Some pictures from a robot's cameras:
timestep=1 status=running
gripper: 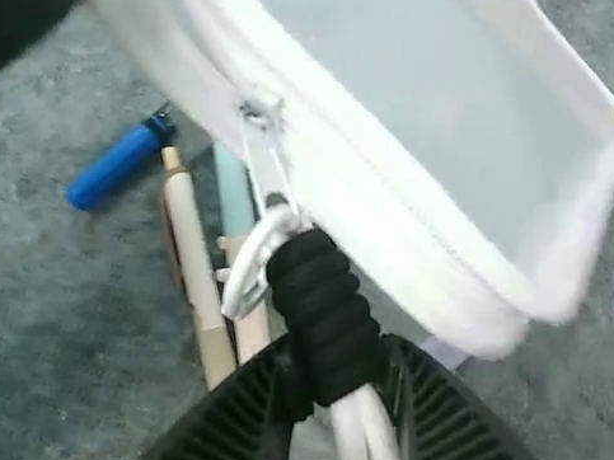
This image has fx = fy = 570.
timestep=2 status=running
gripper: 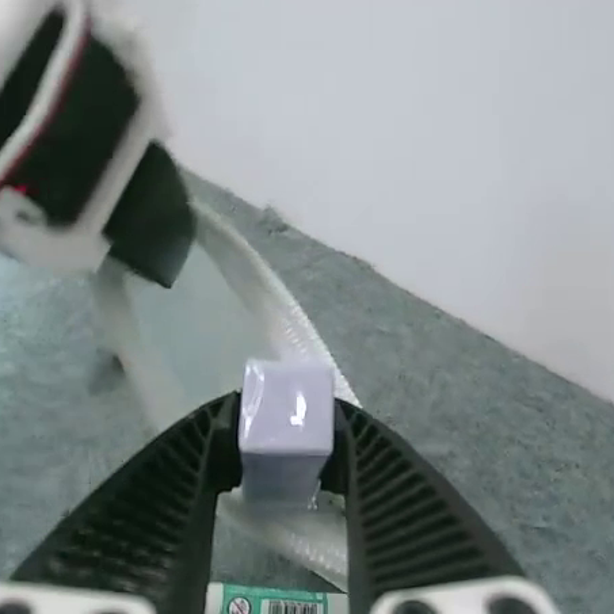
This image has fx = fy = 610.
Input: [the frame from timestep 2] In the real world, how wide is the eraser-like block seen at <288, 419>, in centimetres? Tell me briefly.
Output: The eraser-like block seen at <288, 419> is roughly 1.7 cm across.
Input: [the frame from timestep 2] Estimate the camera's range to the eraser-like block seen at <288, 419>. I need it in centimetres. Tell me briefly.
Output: Looking through the camera, the eraser-like block seen at <288, 419> is about 11.4 cm away.
